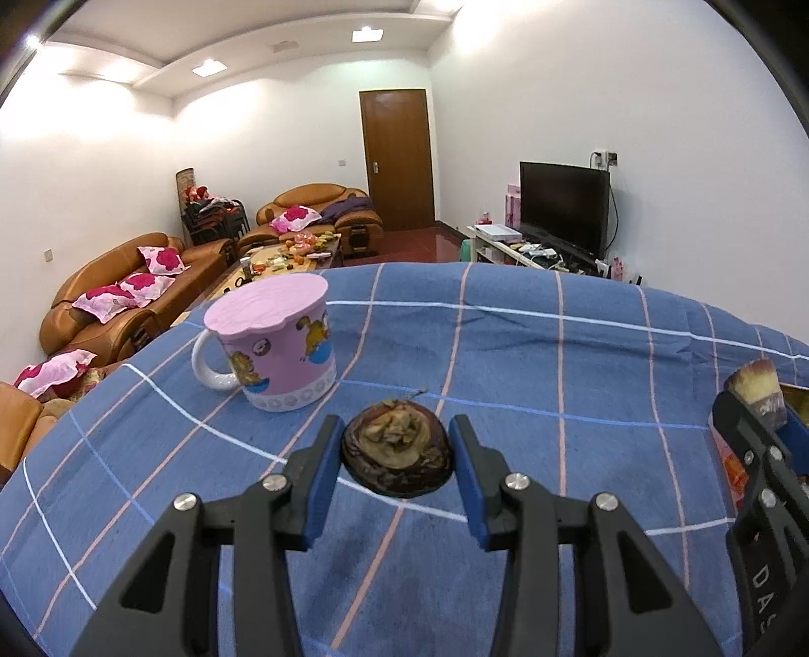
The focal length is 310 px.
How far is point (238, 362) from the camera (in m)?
0.205
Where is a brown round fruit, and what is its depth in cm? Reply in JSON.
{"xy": [397, 450], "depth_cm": 10.1}
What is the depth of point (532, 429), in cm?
19.4
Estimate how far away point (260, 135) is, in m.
3.078
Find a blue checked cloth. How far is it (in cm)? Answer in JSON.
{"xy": [594, 382], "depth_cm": 21.3}
